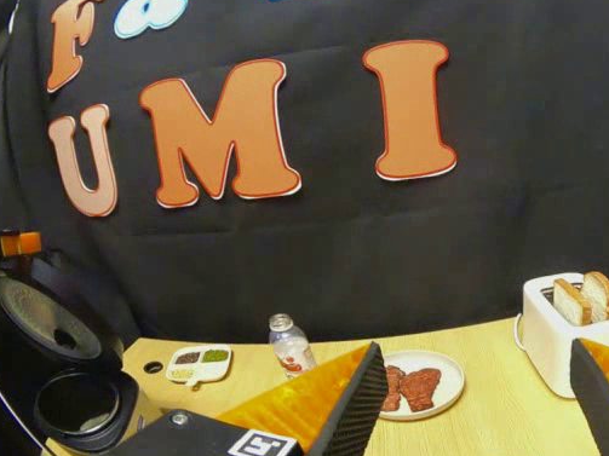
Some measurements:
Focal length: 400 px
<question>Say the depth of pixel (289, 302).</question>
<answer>The camera's distance to pixel (289, 302) comes out to 91.0 centimetres.</answer>
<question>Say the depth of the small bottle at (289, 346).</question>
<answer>The camera's distance to the small bottle at (289, 346) comes out to 63.6 centimetres.</answer>
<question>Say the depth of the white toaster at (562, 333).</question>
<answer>The camera's distance to the white toaster at (562, 333) comes out to 40.6 centimetres.</answer>
